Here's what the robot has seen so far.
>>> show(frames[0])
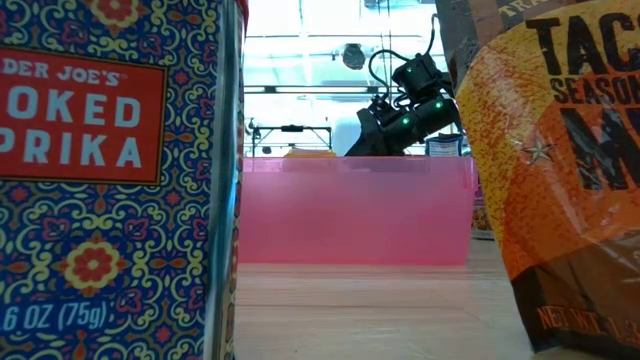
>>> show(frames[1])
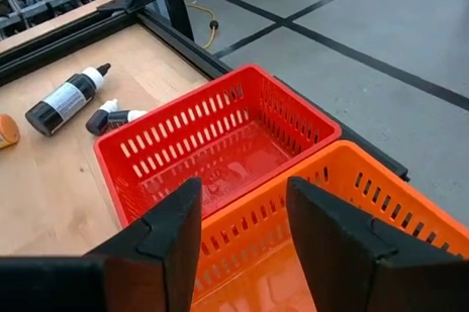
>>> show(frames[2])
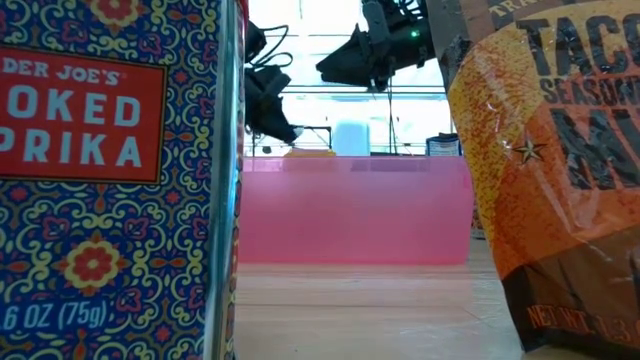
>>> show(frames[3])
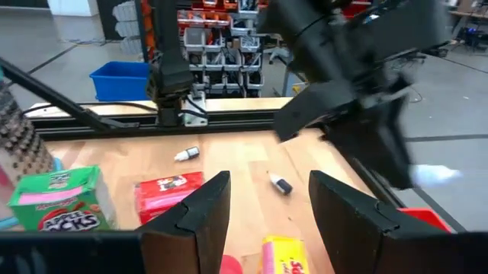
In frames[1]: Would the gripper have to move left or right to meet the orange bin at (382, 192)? right
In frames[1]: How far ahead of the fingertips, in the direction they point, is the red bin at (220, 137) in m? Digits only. 0.188
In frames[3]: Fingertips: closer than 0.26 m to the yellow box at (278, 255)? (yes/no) yes
